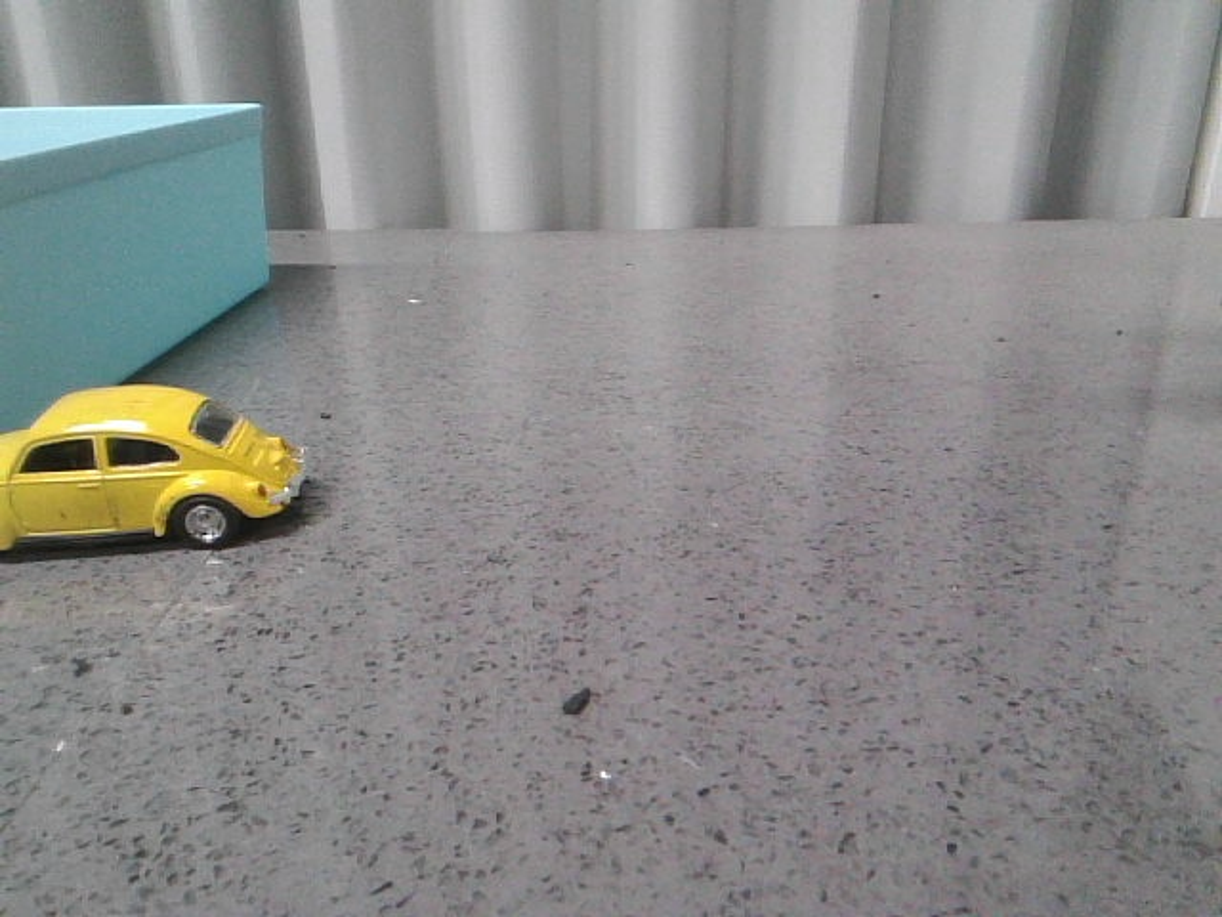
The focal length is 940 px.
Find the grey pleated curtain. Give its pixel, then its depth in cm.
(379, 113), 71.8 cm
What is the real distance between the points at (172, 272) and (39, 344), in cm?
11.3
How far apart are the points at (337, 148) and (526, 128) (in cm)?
14.3
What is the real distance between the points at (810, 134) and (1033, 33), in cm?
17.0
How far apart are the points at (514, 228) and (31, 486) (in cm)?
49.9
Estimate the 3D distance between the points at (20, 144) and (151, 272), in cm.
20.5
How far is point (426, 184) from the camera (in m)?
0.781
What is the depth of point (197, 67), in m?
0.687
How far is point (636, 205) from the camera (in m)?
0.723
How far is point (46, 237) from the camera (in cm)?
34.5
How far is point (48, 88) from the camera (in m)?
0.693
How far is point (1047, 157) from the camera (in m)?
0.788
